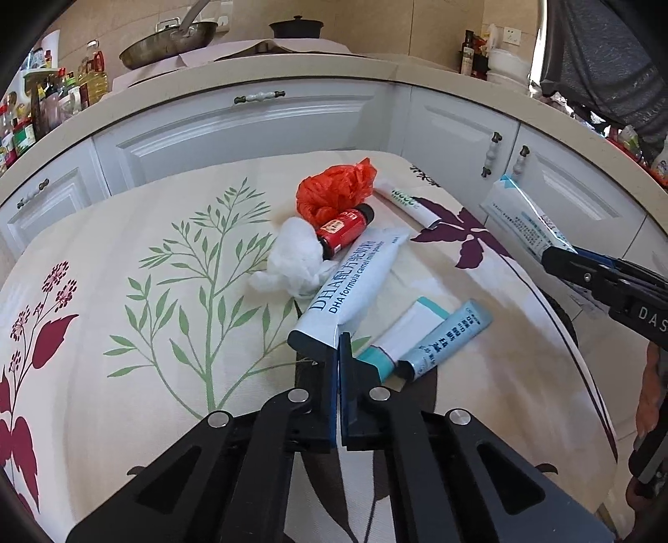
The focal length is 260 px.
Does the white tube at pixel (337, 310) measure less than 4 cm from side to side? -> yes
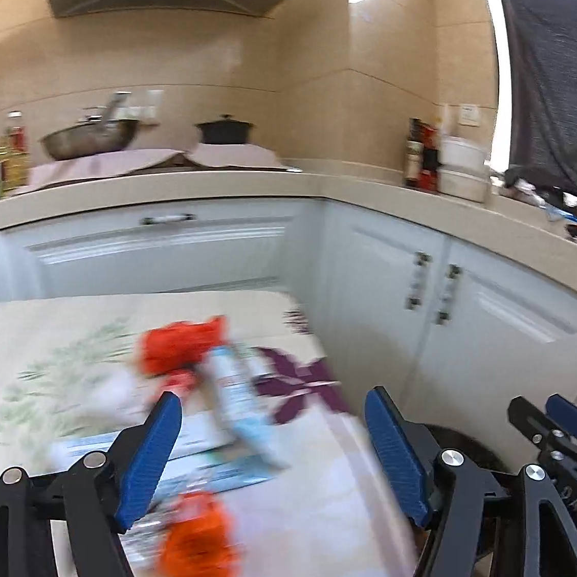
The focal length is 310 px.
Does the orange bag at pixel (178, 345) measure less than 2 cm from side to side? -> no
